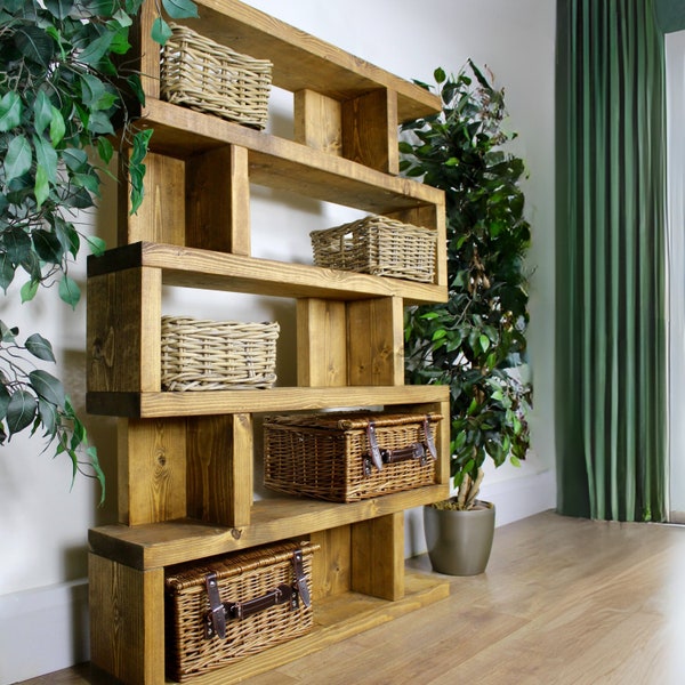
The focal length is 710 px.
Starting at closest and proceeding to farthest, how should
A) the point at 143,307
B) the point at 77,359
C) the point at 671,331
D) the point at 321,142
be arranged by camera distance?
the point at 143,307 < the point at 77,359 < the point at 321,142 < the point at 671,331

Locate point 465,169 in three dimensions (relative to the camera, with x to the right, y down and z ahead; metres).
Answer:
(0.40, -0.57, 2.32)

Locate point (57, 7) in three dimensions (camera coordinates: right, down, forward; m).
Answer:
(-0.41, -0.48, 1.02)

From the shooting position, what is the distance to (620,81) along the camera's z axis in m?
3.03

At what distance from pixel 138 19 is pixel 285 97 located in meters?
0.72

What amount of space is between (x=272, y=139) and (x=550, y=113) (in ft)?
7.24

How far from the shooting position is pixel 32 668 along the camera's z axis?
146 centimetres

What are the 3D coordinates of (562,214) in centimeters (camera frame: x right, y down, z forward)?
(98, -57, 316)

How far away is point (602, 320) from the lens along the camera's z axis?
299 cm

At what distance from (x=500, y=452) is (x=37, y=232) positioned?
5.19 feet

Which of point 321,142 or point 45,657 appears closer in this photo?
point 45,657

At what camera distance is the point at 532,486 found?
3.14 meters

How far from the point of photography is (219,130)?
1.51m

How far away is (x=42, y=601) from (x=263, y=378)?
2.15 ft

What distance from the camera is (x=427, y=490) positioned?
1962mm

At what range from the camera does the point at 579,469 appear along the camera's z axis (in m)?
3.08

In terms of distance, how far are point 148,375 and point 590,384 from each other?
7.23 ft

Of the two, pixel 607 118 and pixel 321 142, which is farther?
pixel 607 118

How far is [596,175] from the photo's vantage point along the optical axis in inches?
120

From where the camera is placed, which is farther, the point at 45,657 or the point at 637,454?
the point at 637,454

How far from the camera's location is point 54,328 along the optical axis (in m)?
1.57

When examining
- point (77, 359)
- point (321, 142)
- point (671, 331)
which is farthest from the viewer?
point (671, 331)

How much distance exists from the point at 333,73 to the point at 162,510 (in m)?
1.18
